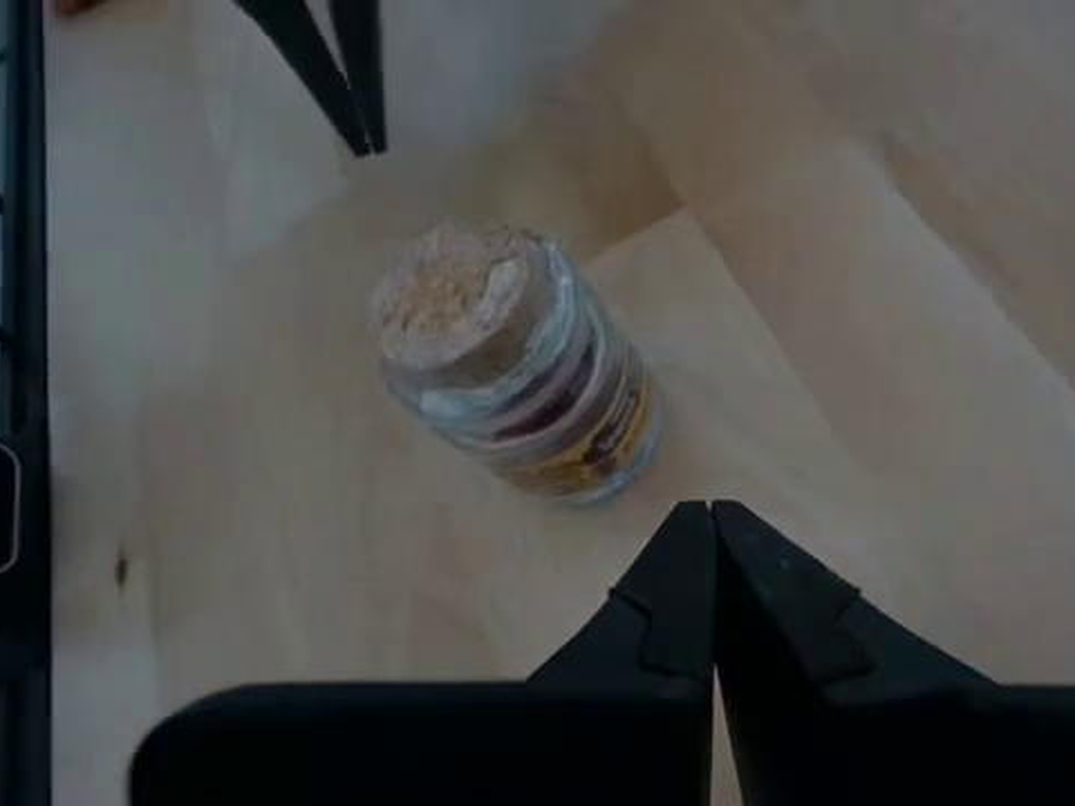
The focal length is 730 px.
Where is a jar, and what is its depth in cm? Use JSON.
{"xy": [511, 370], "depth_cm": 11.9}
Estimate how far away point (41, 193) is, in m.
0.29
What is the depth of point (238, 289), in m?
0.23
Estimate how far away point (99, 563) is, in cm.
20.5
